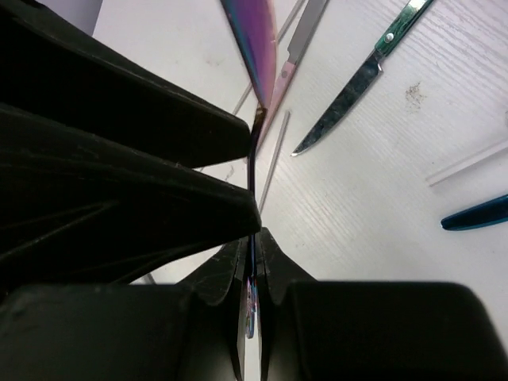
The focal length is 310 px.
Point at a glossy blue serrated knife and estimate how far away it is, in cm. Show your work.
Position in the image: (489, 213)
Endpoints: (473, 206), (480, 227)
Size in pixels = sqrt((480 - 473)^2 + (227 - 206)^2) = 22 px
True size: about 1.6 cm
Depth = focal length * true size / size in pixels = 310 * 1.6 / 22 = 22.5 cm
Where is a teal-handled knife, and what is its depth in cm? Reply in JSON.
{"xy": [369, 71], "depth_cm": 26.2}
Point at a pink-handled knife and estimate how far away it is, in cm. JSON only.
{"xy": [284, 81], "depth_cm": 31.4}
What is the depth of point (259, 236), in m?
0.122
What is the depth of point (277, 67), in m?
0.318
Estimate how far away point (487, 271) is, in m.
0.229
